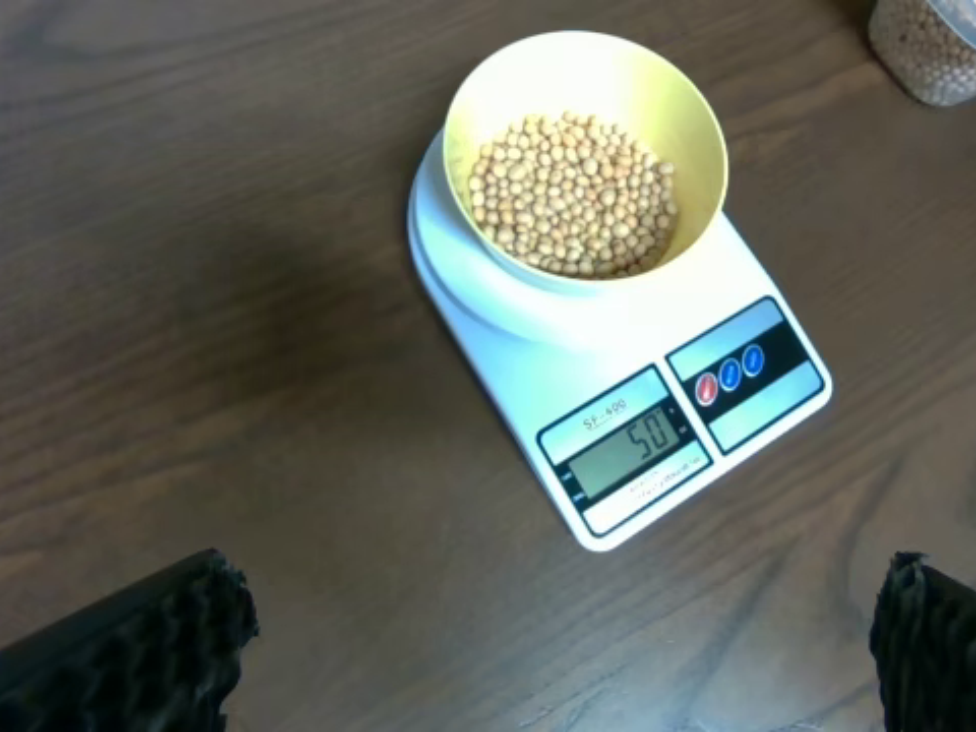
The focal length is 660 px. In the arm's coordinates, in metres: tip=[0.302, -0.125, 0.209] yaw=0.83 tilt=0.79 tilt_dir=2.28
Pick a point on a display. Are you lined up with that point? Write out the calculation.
Display: at (641, 438)
Going straight down, the gripper lands at: (507, 594)
Error right in the image ≈ 0.058 m
Error up in the image ≈ 0.070 m
Image right, in the arm's axes = (cos(yaw), sin(yaw)) = (cos(0.83), sin(0.83)) = (0.675, 0.738)
Image up, in the arm's axes = (-sin(yaw), cos(yaw)) = (-0.738, 0.675)
Move = error right × image right + error up × image up = 0.058 × (0.675, 0.738) + 0.070 × (-0.738, 0.675) = (-0.013, 0.090) m
Target = tip + move = (0.302, -0.125) + (-0.013, 0.090) = (0.289, -0.035) m
Distance to move = √((-0.013)² + 0.090²) = 0.091 m
Lined up (within 0.02 m)? 0.091 ≥ 0.02, so no
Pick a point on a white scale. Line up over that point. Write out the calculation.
White scale: at (647, 379)
Going straight down, the gripper lands at: (507, 594)
Error right in the image ≈ 0.061 m
Error up in the image ≈ 0.098 m
Image right, in the arm's axes = (cos(yaw), sin(yaw)) = (cos(0.83), sin(0.83)) = (0.675, 0.738)
Image up, in the arm's axes = (-sin(yaw), cos(yaw)) = (-0.738, 0.675)
Move = error right × image right + error up × image up = 0.061 × (0.675, 0.738) + 0.098 × (-0.738, 0.675) = (-0.031, 0.111) m
Target = tip + move = (0.302, -0.125) + (-0.031, 0.111) = (0.271, -0.014) m
Distance to move = √((-0.031)² + 0.111²) = 0.115 m
Already lined up (within 0.02 m)? 0.115 ≥ 0.02, so no
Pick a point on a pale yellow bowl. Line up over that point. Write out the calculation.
Pale yellow bowl: at (578, 72)
Going straight down, the gripper lands at: (507, 594)
Error right in the image ≈ 0.020 m
Error up in the image ≈ 0.227 m
Image right, in the arm's axes = (cos(yaw), sin(yaw)) = (cos(0.83), sin(0.83)) = (0.675, 0.738)
Image up, in the arm's axes = (-sin(yaw), cos(yaw)) = (-0.738, 0.675)
Move = error right × image right + error up × image up = 0.020 × (0.675, 0.738) + 0.227 × (-0.738, 0.675) = (-0.154, 0.168) m
Target = tip + move = (0.302, -0.125) + (-0.154, 0.168) = (0.148, 0.043) m
Distance to move = √((-0.154)² + 0.168²) = 0.228 m
Already lined up (within 0.02 m)? 0.228 ≥ 0.02, so no
